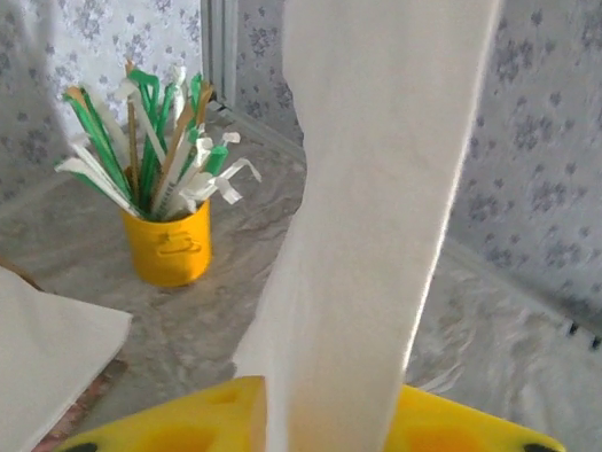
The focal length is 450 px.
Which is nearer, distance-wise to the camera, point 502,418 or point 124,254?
point 502,418

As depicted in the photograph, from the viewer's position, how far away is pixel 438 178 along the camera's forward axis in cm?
6.0

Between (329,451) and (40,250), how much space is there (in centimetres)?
54.0

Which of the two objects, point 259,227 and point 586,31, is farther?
point 259,227

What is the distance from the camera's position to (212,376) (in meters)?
0.452

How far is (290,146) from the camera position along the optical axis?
29.21 inches

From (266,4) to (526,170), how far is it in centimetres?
42.0

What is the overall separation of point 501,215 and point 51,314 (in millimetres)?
545

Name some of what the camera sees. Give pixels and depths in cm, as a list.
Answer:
- white paper sheet [377,186]: 6.6 cm

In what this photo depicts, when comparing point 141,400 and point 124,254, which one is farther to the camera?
point 124,254

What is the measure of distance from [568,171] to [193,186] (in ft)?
1.386

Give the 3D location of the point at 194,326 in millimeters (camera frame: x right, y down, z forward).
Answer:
(-115, 108, 484)

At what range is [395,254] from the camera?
0.064m

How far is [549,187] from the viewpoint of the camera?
1.775ft

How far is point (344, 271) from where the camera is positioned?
7.0cm

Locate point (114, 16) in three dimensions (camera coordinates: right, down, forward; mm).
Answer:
(-236, -264, 567)

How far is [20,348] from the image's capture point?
0.401m

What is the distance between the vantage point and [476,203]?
2.029 ft
